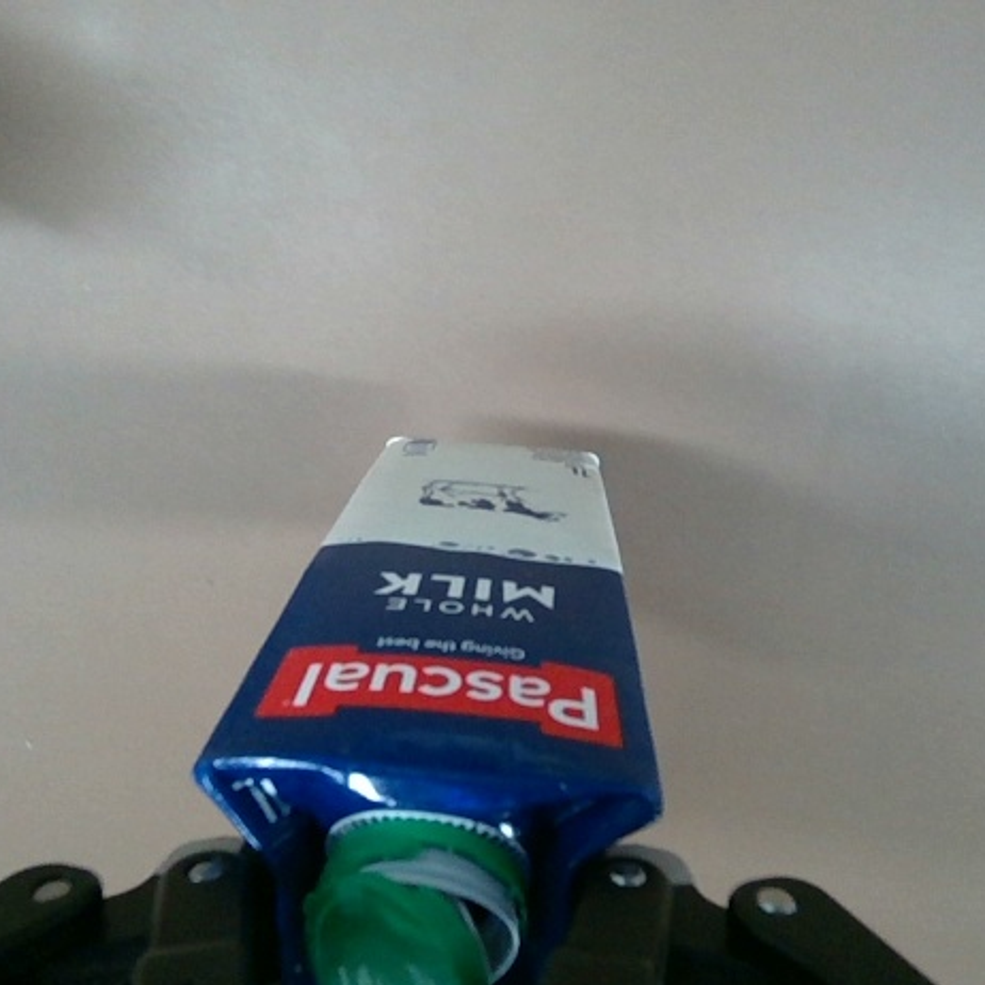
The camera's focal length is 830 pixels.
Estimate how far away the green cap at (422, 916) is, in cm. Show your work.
Actual size ≈ 2.9 cm
Edge pixels: (305, 916), (521, 916)
Apparent size = 521 - 305 = 216 px
Depth = focal length * actual size / apparent size = 830 * 2.9 / 216 = 11.1 cm
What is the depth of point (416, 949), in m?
0.106
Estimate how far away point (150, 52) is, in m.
0.371
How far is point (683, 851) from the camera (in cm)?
50.4
